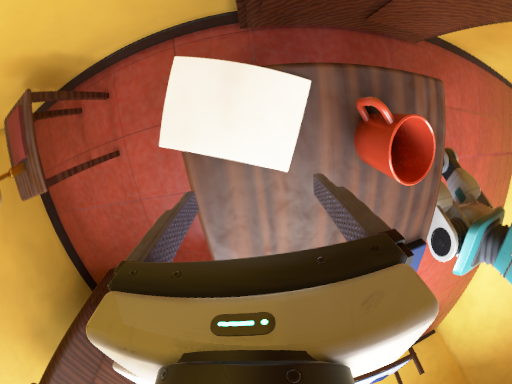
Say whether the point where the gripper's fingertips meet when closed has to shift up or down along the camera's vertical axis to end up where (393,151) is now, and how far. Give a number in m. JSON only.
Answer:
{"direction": "up", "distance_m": 0.068}

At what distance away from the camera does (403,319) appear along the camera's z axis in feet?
0.118

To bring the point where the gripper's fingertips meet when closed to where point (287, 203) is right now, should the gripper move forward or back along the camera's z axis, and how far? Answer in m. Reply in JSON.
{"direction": "forward", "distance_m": 0.099}

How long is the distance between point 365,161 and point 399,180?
0.076 metres

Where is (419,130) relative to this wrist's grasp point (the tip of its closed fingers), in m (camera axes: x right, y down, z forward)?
(0.225, -0.084, -0.016)

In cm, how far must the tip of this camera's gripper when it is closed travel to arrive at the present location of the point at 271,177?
8.9

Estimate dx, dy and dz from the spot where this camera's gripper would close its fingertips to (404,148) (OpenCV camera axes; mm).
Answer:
(234, -68, 31)

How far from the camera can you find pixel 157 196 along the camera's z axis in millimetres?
1109

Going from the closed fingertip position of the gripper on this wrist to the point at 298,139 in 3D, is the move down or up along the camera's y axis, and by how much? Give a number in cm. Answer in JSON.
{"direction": "up", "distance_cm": 7.6}

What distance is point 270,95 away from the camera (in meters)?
0.243

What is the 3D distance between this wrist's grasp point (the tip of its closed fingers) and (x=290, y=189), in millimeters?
106

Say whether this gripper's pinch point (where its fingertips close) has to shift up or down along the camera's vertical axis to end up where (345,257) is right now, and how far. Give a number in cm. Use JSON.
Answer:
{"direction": "down", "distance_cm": 2.5}

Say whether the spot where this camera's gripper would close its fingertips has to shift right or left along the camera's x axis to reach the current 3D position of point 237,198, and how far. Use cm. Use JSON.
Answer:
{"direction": "left", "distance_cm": 2.7}

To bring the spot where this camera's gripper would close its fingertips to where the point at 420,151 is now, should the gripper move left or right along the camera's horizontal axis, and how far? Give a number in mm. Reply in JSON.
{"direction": "right", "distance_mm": 235}

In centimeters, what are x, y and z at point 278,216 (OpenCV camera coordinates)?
(3.7, 4.0, 31.5)

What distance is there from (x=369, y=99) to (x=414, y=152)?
11.6 centimetres

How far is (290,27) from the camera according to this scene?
76.6cm

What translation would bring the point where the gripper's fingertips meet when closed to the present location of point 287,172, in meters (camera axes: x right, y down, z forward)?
(0.049, -0.030, 0.080)

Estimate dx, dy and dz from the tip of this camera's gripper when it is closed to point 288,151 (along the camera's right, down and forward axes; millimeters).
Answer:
(48, -58, 63)

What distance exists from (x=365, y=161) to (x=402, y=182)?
0.077 meters
